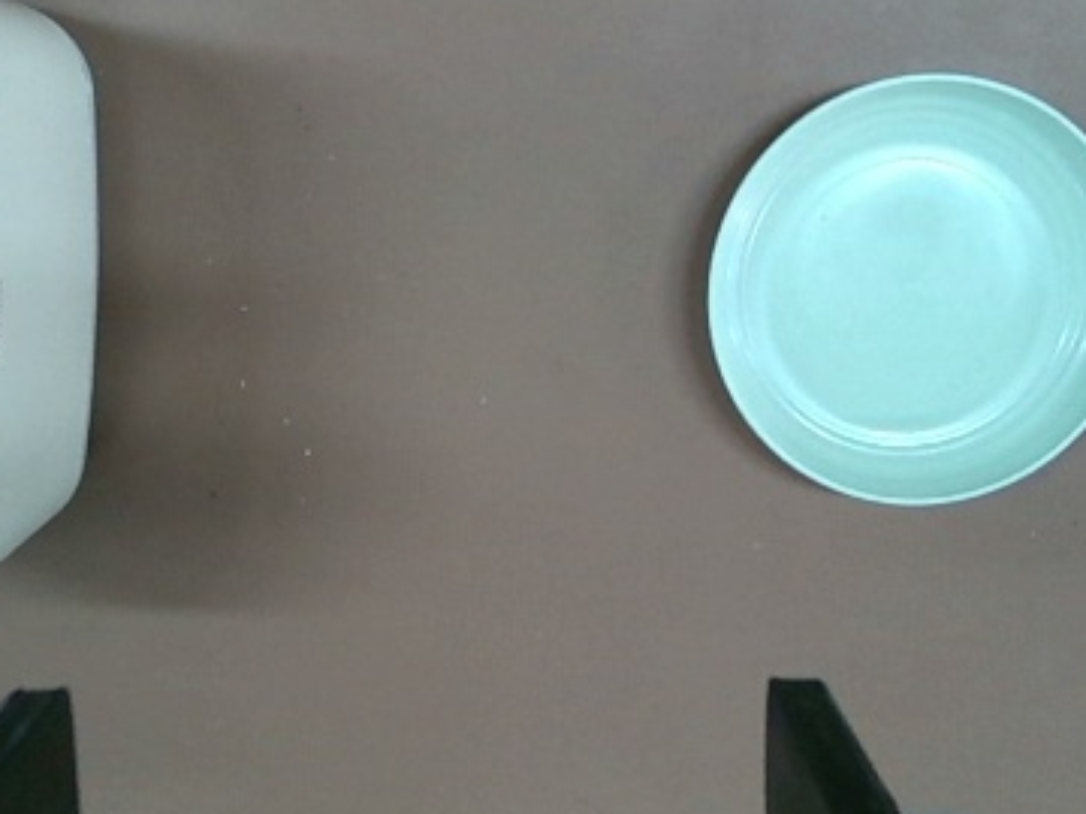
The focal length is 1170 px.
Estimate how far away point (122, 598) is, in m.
0.575
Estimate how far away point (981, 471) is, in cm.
54.9
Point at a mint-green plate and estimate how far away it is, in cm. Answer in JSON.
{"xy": [924, 287], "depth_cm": 54.7}
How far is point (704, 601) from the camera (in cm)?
57.4
